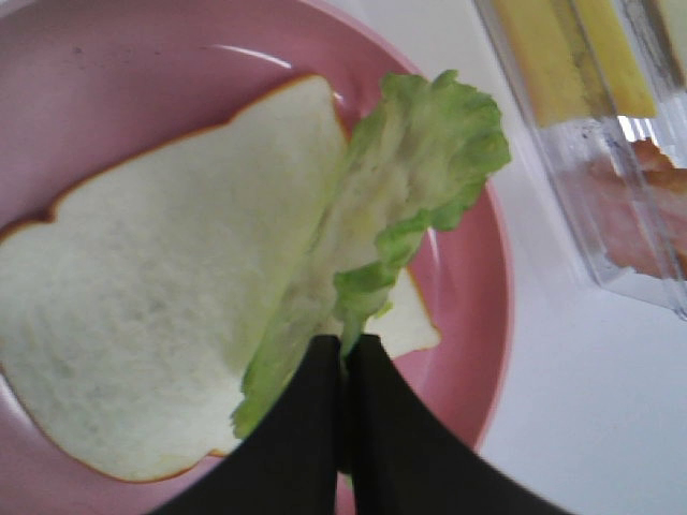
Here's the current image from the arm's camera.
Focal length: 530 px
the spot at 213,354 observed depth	17 centimetres
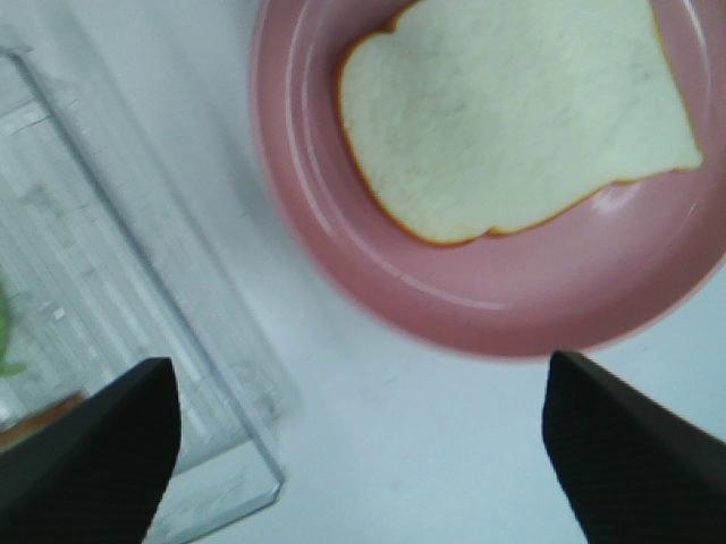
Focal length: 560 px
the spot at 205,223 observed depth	24 centimetres
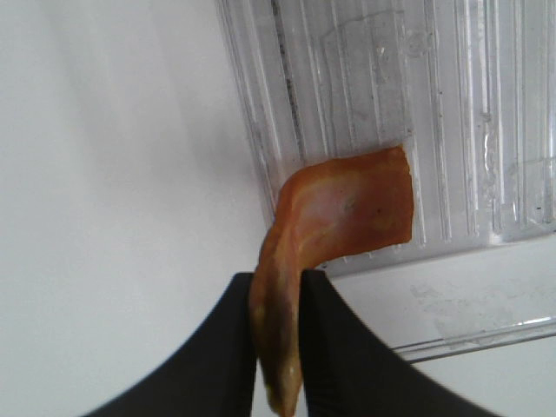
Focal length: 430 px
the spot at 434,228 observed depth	19 centimetres
